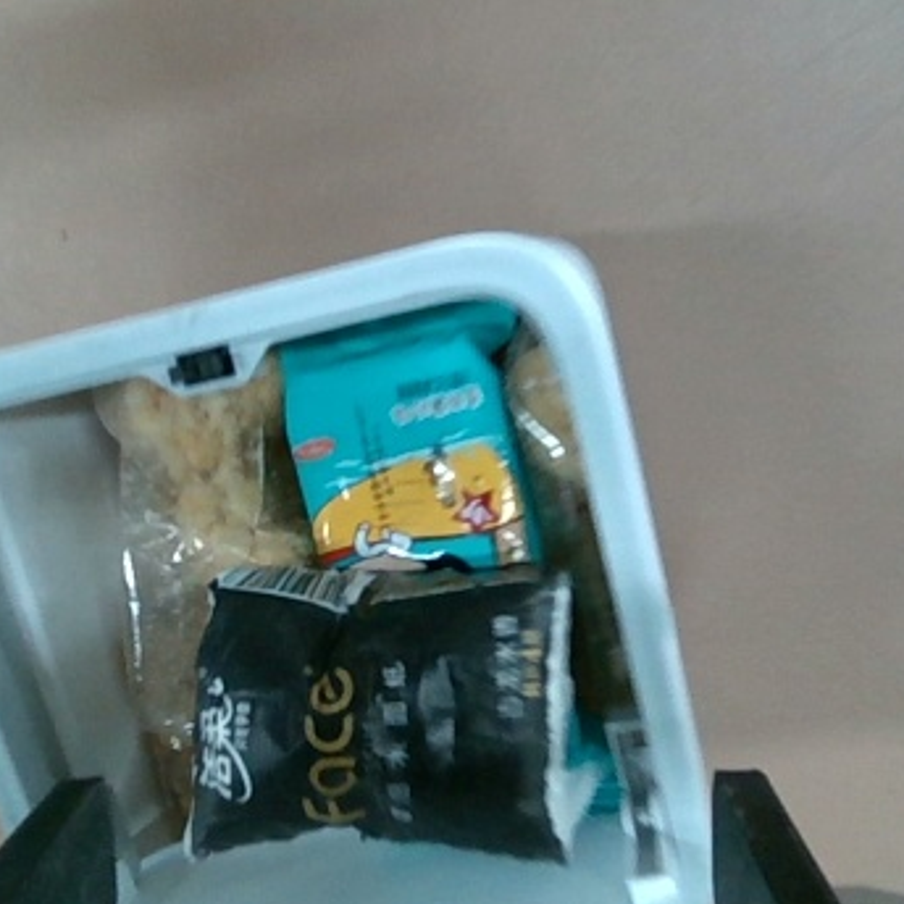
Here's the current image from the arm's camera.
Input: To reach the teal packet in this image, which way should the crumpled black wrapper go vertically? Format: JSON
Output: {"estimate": "up"}
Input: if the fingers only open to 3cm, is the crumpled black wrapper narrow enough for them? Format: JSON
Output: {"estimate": false}
